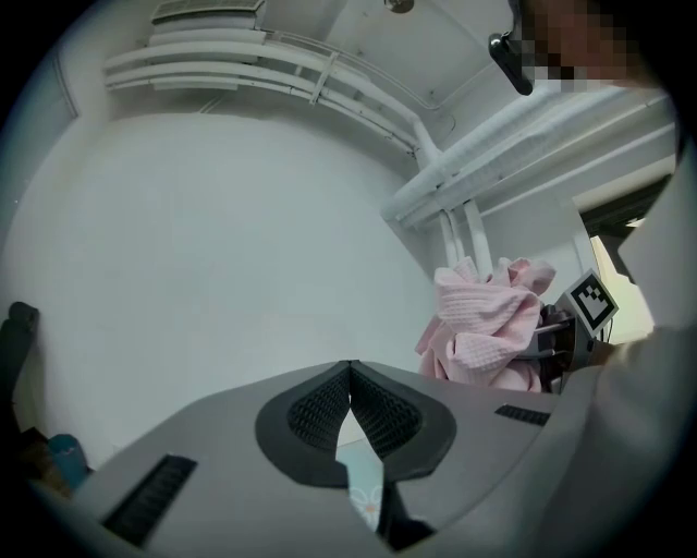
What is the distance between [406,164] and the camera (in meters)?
1.49

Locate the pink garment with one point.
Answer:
(484,327)

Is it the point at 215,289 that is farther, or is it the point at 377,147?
the point at 377,147

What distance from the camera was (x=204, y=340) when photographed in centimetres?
54.8

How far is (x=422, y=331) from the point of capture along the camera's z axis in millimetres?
1102

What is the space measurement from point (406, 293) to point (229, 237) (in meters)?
1.11

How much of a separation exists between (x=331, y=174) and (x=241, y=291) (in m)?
0.94

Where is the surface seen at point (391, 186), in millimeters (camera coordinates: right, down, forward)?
(373, -816, 1299)

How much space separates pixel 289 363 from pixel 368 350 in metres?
0.43

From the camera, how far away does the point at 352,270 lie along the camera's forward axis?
3.098ft

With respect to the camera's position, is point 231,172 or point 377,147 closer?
point 231,172

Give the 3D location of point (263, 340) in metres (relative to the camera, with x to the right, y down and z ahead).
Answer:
(-0.382, 0.270, 0.662)

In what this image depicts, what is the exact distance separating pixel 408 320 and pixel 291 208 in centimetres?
102.0

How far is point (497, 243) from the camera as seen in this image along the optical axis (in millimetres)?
859

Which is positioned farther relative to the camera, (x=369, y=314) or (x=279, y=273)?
(x=369, y=314)

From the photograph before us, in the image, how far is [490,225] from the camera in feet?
2.95

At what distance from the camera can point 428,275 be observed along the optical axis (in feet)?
4.13

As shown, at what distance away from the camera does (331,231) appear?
93.6 centimetres
